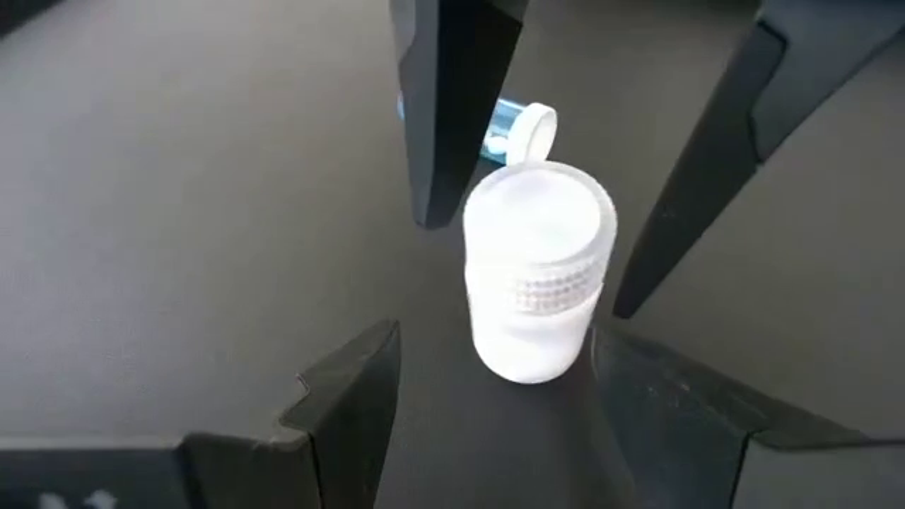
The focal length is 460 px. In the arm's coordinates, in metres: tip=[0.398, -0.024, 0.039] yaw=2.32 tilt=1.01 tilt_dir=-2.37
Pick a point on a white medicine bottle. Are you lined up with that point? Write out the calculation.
White medicine bottle: at (538, 269)
Where the gripper would land if lowered vertically: (498, 338)
Offset right in the picture ≈ 0.006 m
Offset up in the picture ≈ 0.000 m
Picture right, in the arm's axes = (cos(yaw), sin(yaw)) = (cos(2.32), sin(2.32)) = (-0.681, 0.732)
Picture up, in the arm's axes = (-sin(yaw), cos(yaw)) = (-0.732, -0.681)
Move = offset right * picture right + offset up * picture up = 0.006 * (-0.681, 0.732) + 0.000 * (-0.732, -0.681) = (-0.004, 0.004) m
Goal = tip + move = (0.398, -0.024) + (-0.004, 0.004) = (0.394, -0.020) m
Length of the move = sqrt((-0.004)^2 + 0.004^2) = 0.006 m
Lined up (within 0.02 m)? 0.006 < 0.02, so yes
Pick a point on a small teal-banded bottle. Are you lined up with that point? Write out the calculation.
Small teal-banded bottle: at (516, 130)
Where the gripper would land if lowered vertically: (498, 338)
Offset right in the picture ≈ 0.012 m
Offset up in the picture ≈ 0.086 m
Picture right, in the arm's axes = (cos(yaw), sin(yaw)) = (cos(2.32), sin(2.32)) = (-0.681, 0.732)
Picture up, in the arm's axes = (-sin(yaw), cos(yaw)) = (-0.732, -0.681)
Move = offset right * picture right + offset up * picture up = 0.012 * (-0.681, 0.732) + 0.086 * (-0.732, -0.681) = (-0.071, -0.050) m
Goal = tip + move = (0.398, -0.024) + (-0.071, -0.050) = (0.327, -0.074) m
Length of the move = sqrt((-0.071)^2 + (-0.050)^2) = 0.087 m
Lined up (within 0.02 m)? 0.087 >= 0.02, so no
